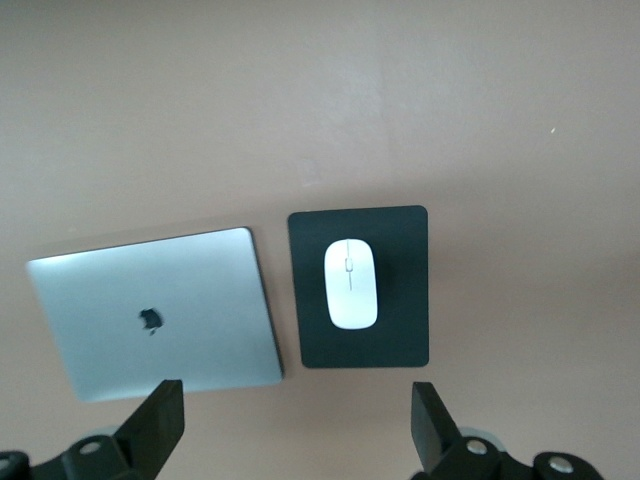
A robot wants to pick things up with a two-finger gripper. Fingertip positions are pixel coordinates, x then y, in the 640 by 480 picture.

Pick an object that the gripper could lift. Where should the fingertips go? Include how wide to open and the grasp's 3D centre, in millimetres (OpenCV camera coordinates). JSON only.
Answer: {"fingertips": [[319, 285], [384, 280]], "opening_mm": 79, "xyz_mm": [34, 47, 468]}

